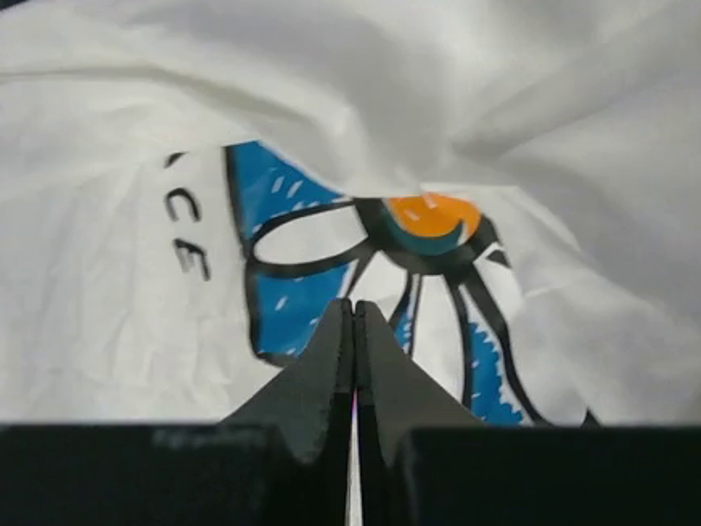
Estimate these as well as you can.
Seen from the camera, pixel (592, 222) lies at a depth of 21.8 cm.
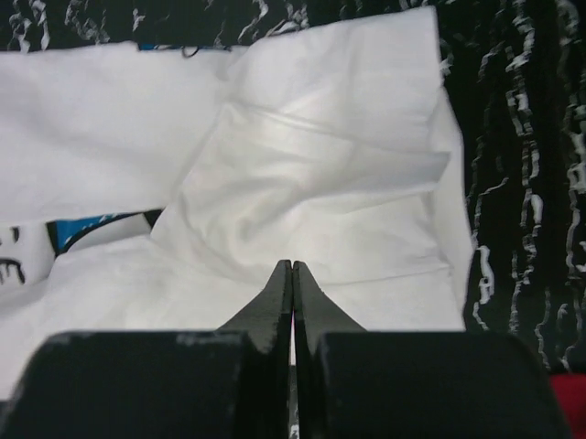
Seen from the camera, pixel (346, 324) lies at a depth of 8.3 cm.
